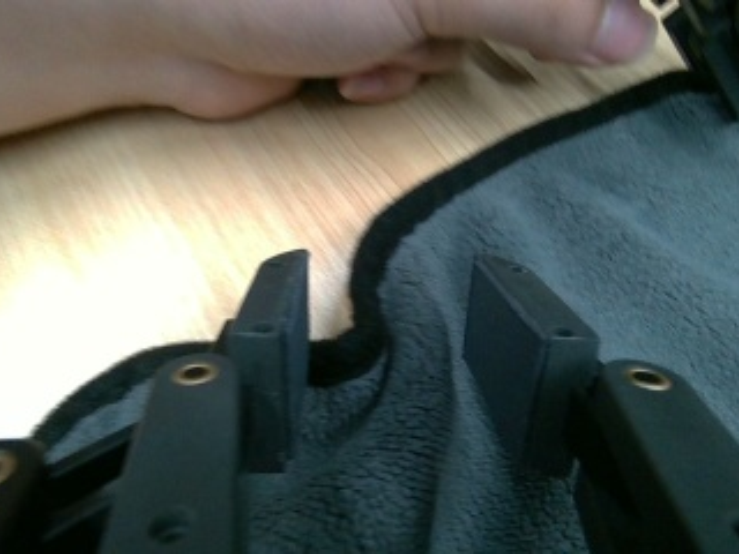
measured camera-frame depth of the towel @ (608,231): 15.0 cm
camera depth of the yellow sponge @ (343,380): yellow sponge not visible
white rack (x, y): no white rack in view
